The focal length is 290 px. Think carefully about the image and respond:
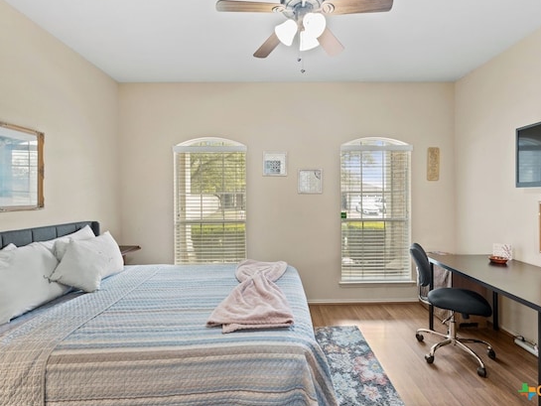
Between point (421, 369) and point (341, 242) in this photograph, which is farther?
point (341, 242)

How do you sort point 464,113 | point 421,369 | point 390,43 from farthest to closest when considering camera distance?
point 464,113, point 390,43, point 421,369

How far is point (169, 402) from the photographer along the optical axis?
1.43 metres

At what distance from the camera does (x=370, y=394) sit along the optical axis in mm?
2027

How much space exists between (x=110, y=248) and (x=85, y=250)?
39cm

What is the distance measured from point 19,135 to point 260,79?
8.14 feet

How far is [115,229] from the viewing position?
3.76 metres

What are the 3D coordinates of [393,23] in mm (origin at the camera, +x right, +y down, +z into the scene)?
(1063, -1546, 2392)

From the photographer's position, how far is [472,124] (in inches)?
131

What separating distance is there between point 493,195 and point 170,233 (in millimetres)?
3887

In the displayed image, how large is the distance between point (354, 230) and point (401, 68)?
2054mm

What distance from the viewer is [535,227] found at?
249 centimetres

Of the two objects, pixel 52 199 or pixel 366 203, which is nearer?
pixel 52 199

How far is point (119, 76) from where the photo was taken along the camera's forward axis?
143 inches

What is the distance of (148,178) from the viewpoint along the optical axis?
385cm

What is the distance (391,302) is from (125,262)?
354 cm

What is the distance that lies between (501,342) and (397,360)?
46.6 inches

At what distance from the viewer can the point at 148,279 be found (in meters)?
2.68

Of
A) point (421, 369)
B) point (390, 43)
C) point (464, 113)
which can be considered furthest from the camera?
point (464, 113)

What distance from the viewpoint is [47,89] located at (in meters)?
2.70

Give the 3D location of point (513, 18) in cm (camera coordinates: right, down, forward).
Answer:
(205, -156, 229)

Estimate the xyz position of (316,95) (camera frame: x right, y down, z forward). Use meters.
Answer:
(0.61, -1.41, 3.71)
